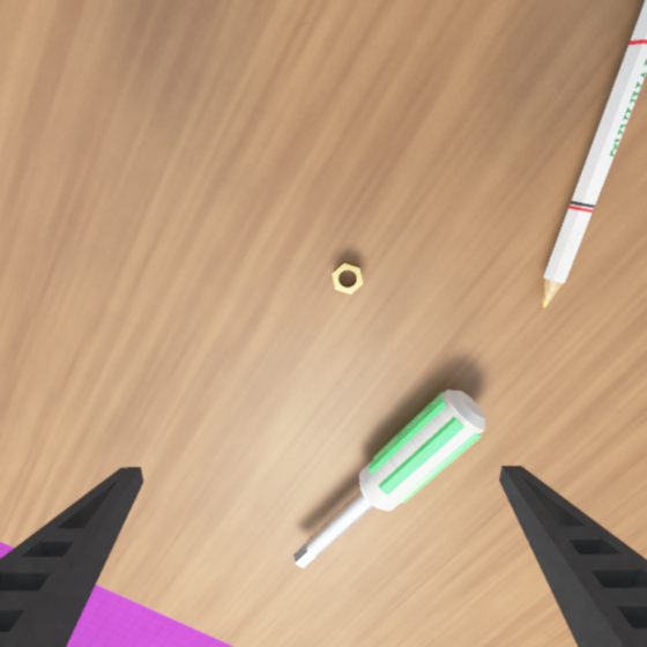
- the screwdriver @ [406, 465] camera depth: 0.158 meters.
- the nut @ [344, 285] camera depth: 0.150 meters.
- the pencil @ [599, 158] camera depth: 0.126 meters.
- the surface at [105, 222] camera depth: 0.150 meters.
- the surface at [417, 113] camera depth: 0.131 meters.
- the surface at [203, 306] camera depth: 0.160 meters.
